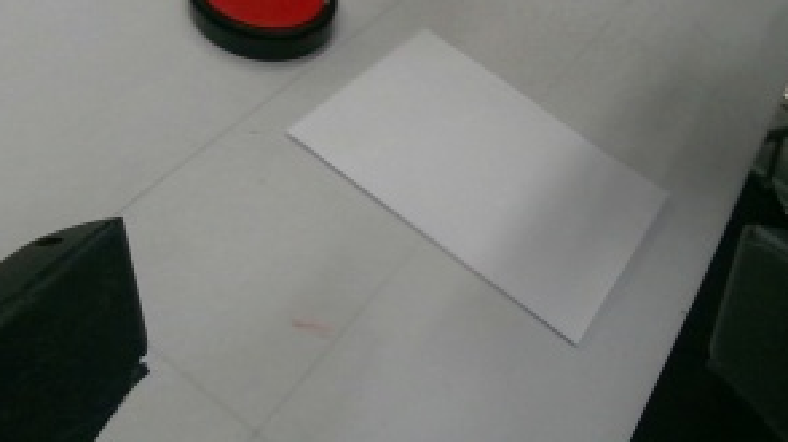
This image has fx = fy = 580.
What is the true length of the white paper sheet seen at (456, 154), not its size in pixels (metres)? 0.148 metres.
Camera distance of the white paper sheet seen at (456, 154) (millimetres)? 262 millimetres.
